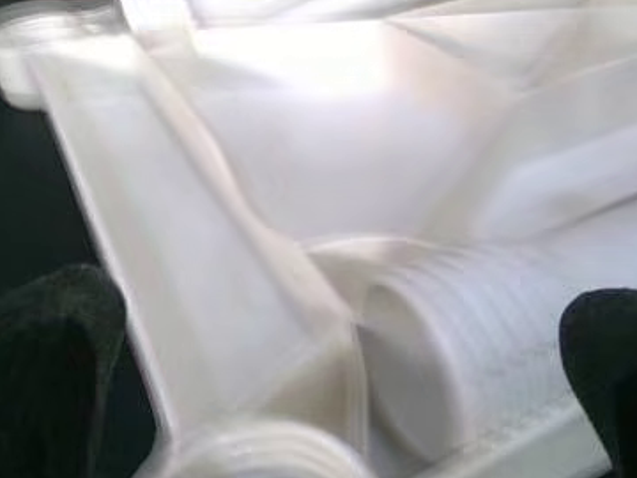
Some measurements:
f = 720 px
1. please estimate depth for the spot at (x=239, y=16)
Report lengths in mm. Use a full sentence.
The z-distance from the camera to the spot at (x=239, y=16) is 379 mm.
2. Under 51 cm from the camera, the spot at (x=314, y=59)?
yes
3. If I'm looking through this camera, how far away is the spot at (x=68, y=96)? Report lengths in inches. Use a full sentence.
In camera coordinates, the spot at (x=68, y=96) has a depth of 14.5 in.
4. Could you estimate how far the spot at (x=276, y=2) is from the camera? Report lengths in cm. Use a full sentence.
The estimated depth of the spot at (x=276, y=2) from the camera is 38.9 cm.
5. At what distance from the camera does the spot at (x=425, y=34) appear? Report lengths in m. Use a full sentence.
Along the camera's viewing axis, the spot at (x=425, y=34) is 0.358 m out.
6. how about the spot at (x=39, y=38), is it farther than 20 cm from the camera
yes
